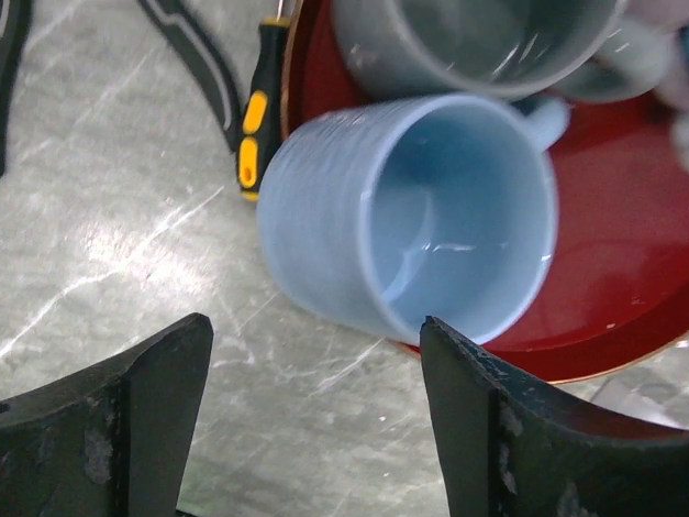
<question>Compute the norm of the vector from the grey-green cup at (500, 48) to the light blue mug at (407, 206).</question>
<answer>9.1 centimeters</answer>
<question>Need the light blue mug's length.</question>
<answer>12.1 centimeters</answer>
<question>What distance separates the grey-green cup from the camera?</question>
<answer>23.7 centimeters</answer>
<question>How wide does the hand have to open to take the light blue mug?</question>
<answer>7.9 centimeters</answer>
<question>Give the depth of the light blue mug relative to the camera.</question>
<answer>24.9 centimeters</answer>
